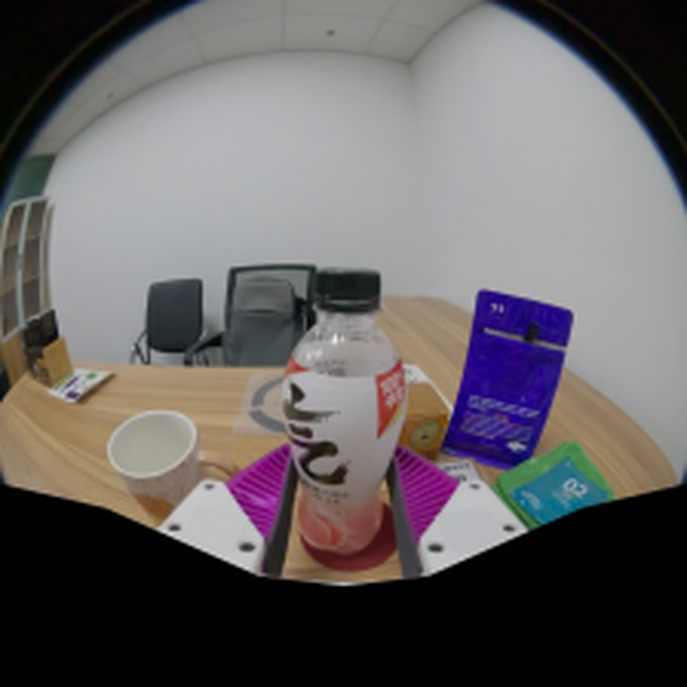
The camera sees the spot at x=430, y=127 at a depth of 111.5 centimeters.
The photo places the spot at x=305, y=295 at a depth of 117.9 centimeters.
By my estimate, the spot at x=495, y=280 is 87.0 centimeters from the camera.
